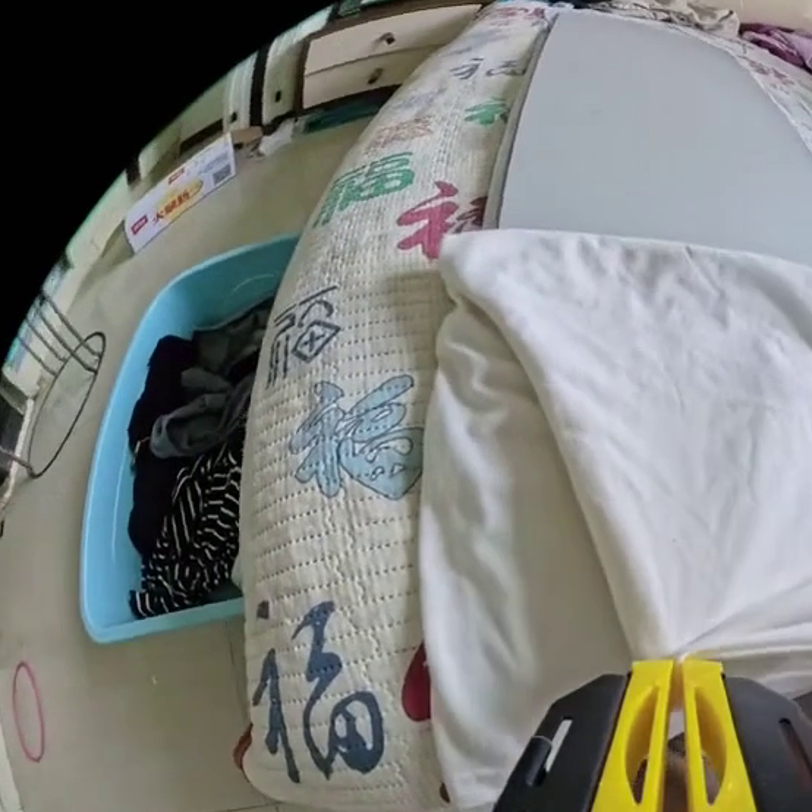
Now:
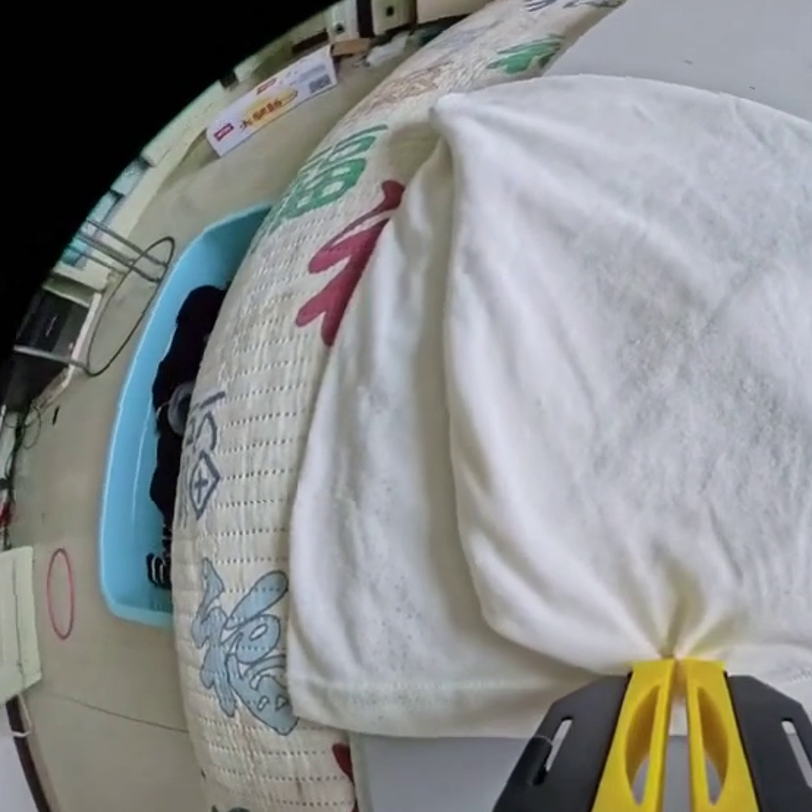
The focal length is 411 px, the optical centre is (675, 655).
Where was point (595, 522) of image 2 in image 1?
[644, 322]
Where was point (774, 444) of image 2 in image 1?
[724, 291]
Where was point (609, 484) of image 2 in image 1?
[646, 305]
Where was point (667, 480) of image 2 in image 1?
[676, 304]
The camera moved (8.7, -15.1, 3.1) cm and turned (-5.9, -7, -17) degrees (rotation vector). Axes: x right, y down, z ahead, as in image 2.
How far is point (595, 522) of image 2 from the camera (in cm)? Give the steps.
Match in image 1: (644, 322)
Lens distortion: too large to triangulate
Depth by eye: about 12.9 cm
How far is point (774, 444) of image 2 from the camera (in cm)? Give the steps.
Match in image 1: (724, 291)
Lens distortion: too large to triangulate
Depth by eye: about 13.6 cm
